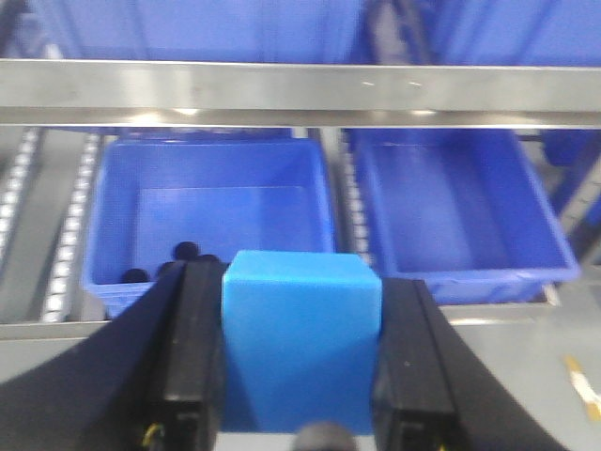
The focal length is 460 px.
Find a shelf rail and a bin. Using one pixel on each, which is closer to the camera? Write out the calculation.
Shelf rail: pixel (301, 90), depth: about 52.9 cm
Bin: pixel (215, 211), depth: about 97.7 cm
Compare the depths: 52.9 < 97.7
Closer to the camera: shelf rail
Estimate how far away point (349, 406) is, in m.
0.102
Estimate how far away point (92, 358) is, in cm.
7.3
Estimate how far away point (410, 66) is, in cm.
51.4
